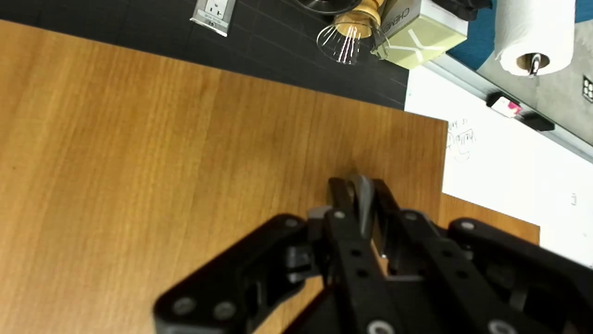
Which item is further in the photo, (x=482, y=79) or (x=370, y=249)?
(x=482, y=79)

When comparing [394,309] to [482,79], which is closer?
[394,309]

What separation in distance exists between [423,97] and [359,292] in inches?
46.30

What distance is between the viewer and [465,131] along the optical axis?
1252 mm

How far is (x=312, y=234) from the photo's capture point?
0.124m

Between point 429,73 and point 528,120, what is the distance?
58.7 cm

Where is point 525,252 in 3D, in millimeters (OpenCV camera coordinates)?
(71, 26, 106)

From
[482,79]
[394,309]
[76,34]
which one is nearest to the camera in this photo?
[394,309]

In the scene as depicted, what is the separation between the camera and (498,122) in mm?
1360

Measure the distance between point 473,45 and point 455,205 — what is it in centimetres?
102.8

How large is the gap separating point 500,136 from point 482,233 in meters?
1.461

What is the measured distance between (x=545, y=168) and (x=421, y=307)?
5.930 feet

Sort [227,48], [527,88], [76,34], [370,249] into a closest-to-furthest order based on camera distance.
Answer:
[370,249] → [76,34] → [227,48] → [527,88]

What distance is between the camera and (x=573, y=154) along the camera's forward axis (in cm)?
167.3

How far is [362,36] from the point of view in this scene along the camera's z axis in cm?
73.1

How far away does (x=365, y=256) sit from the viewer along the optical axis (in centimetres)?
9.6

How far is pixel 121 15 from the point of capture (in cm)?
54.5

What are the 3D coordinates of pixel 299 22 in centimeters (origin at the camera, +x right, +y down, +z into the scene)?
(0.4, -30.2, 71.1)

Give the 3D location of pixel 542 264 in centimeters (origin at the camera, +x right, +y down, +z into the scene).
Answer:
(7.3, 2.9, 10.1)

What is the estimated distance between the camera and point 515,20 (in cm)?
48.3

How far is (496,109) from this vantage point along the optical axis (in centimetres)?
132.8

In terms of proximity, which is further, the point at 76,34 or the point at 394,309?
the point at 76,34

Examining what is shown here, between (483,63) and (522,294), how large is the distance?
1520 millimetres
